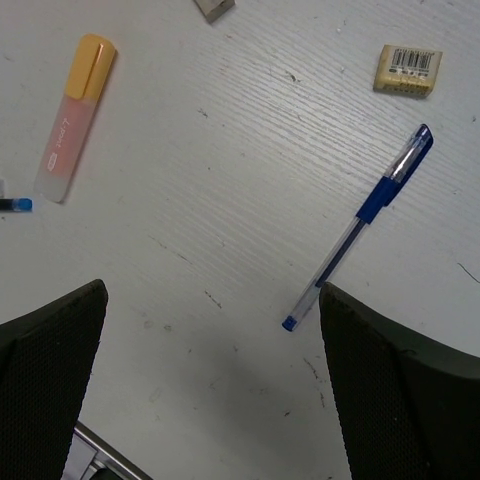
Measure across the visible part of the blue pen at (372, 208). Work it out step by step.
Real size ≈ 14.8 cm
Opposite edges: (286, 329), (429, 130)
Size in the image = √((429 − 286)² + (329 − 130)²) = 245 px
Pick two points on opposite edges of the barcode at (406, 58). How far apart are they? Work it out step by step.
Real size ≈ 2.0 cm
Opposite edges: (393, 57), (429, 61)
Size in the image = √((429 − 393)² + (61 − 57)²) = 36 px
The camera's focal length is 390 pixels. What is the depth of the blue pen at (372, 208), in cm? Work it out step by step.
Depth = focal length × real size ÷ size in the image = 390 × 14.8 ÷ 245 = 23.6 cm
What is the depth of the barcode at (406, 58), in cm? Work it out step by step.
Depth = focal length × real size ÷ size in the image = 390 × 2.0 ÷ 36 = 21.7 cm
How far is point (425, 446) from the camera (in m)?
0.070
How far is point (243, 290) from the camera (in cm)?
26.6
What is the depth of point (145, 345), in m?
0.285
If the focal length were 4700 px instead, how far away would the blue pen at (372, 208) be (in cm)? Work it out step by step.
Depth = focal length × real size ÷ size in the image = 4700 × 14.8 ÷ 245 = 283.9 cm
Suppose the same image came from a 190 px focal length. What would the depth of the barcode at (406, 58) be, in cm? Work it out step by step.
Depth = focal length × real size ÷ size in the image = 190 × 2.0 ÷ 36 = 10.6 cm
